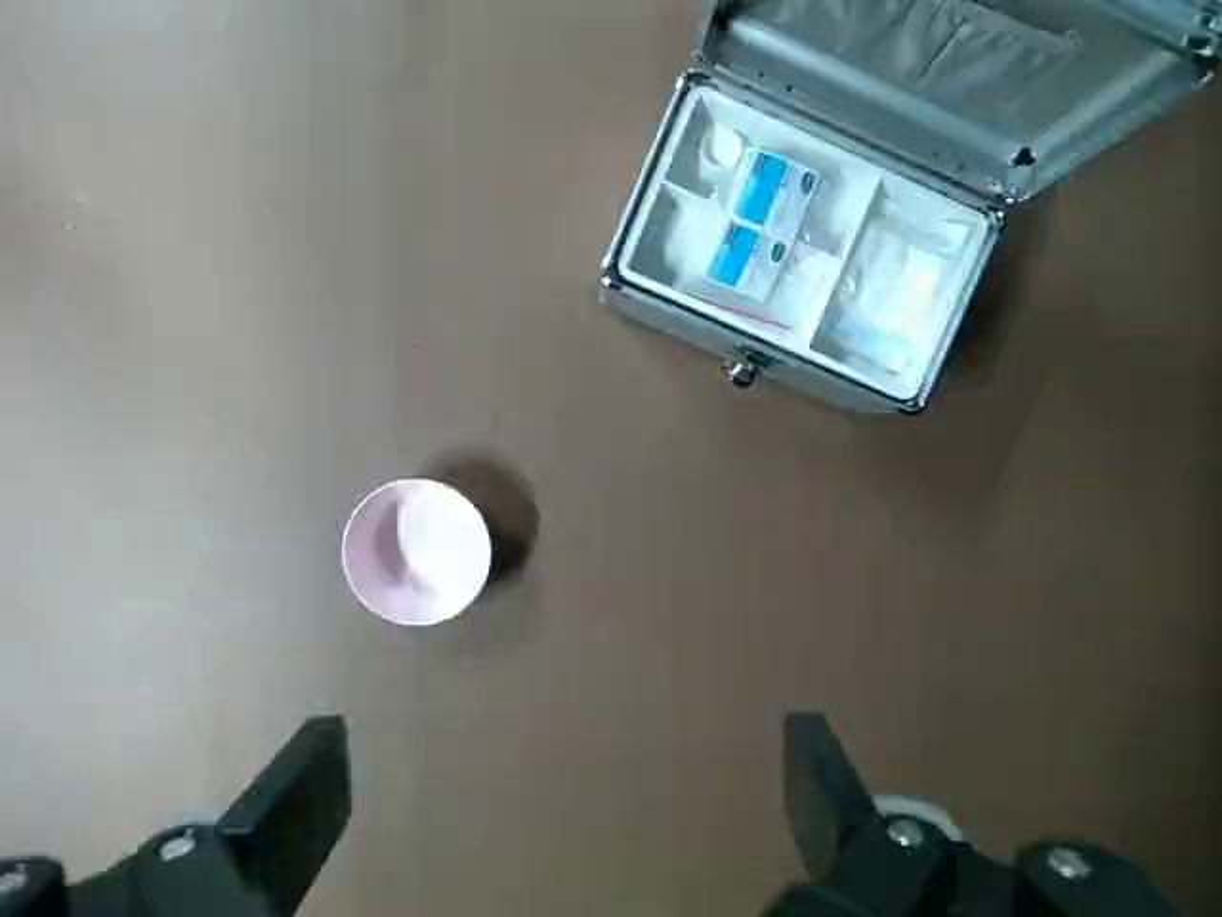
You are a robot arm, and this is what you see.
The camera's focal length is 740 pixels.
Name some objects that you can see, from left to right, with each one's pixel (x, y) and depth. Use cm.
- pink cup: [417, 553], 63.5 cm
- clear plastic bag: [886, 302], 53.6 cm
- silver metal case: [980, 107], 48.2 cm

